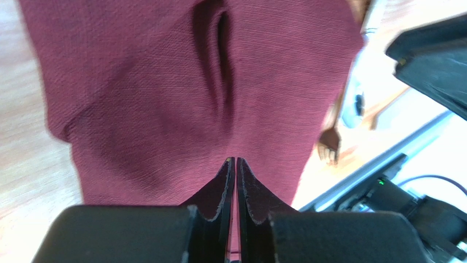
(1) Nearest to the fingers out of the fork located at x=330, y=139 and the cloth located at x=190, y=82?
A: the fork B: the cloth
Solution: B
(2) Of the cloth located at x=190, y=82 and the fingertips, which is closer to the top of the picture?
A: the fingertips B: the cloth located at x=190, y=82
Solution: B
